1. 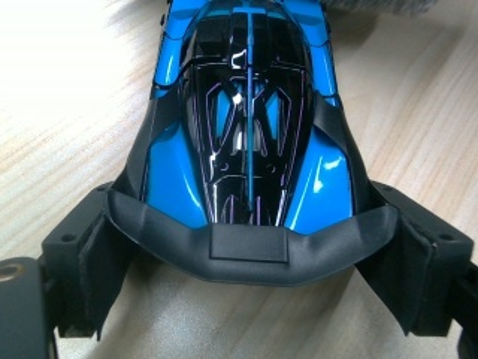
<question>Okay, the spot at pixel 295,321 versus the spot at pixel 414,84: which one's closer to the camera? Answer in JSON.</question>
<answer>{"result": "spot at pixel 295,321"}</answer>
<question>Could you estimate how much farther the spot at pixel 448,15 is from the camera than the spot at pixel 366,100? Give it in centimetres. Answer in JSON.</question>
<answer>{"result_cm": 3.6}</answer>
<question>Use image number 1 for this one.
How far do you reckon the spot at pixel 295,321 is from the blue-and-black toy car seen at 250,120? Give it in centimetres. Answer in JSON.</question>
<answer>{"result_cm": 5.9}</answer>
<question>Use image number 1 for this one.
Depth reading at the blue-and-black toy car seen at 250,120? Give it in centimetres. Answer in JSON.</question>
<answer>{"result_cm": 8.2}</answer>
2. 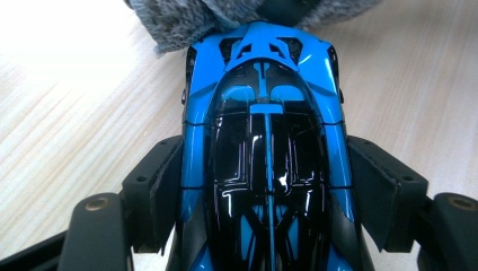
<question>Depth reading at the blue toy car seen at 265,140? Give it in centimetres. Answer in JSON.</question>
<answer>{"result_cm": 7.6}</answer>
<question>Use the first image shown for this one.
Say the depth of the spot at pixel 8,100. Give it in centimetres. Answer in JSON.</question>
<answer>{"result_cm": 12.8}</answer>
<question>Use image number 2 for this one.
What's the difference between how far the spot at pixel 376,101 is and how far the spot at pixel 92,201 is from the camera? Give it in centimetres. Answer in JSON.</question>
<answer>{"result_cm": 10.0}</answer>
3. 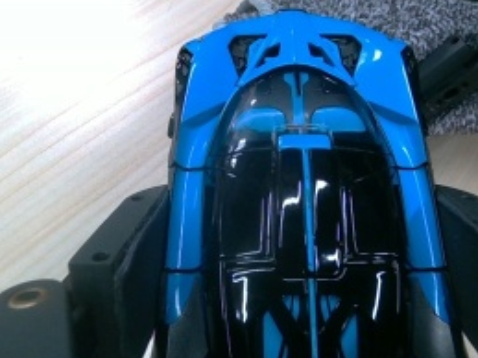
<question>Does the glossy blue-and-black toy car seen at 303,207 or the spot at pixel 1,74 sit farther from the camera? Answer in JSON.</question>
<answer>{"result": "spot at pixel 1,74"}</answer>
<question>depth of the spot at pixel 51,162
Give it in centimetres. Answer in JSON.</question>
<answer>{"result_cm": 19.4}</answer>
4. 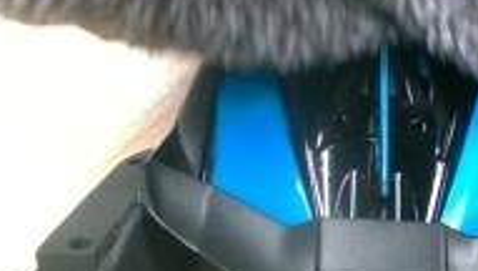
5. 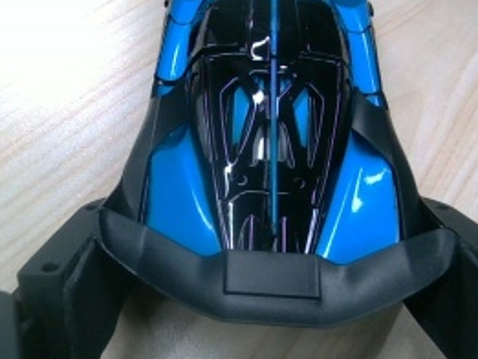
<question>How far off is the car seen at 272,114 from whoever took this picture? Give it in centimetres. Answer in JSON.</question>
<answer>{"result_cm": 8.2}</answer>
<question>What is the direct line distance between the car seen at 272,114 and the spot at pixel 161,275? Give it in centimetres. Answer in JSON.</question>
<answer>{"result_cm": 3.9}</answer>
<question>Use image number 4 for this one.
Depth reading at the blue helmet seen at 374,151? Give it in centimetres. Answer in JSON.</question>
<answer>{"result_cm": 7.4}</answer>
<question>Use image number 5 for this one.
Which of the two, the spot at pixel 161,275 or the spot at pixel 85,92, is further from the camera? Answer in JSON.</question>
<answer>{"result": "spot at pixel 85,92"}</answer>
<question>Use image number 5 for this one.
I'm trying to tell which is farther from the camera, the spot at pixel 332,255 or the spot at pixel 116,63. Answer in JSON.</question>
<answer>{"result": "spot at pixel 116,63"}</answer>
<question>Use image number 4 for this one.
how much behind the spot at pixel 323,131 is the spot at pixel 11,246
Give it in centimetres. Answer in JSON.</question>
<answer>{"result_cm": 3.5}</answer>
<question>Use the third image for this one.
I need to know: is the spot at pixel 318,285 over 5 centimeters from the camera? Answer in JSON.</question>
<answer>{"result": true}</answer>
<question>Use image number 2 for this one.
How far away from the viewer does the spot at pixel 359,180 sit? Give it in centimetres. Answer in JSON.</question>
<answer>{"result_cm": 7.6}</answer>
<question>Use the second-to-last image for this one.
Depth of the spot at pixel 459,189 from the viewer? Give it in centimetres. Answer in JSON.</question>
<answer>{"result_cm": 7.0}</answer>
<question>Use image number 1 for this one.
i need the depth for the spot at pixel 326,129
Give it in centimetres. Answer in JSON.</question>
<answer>{"result_cm": 8.6}</answer>
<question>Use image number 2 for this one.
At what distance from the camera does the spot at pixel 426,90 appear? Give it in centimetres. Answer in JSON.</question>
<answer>{"result_cm": 16.4}</answer>
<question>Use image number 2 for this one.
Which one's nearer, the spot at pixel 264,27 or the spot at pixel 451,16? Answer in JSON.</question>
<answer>{"result": "spot at pixel 264,27"}</answer>
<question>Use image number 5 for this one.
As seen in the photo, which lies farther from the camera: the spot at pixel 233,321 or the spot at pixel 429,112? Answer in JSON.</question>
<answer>{"result": "spot at pixel 429,112"}</answer>
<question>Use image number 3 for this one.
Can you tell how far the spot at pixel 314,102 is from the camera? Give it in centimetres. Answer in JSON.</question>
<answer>{"result_cm": 9.0}</answer>
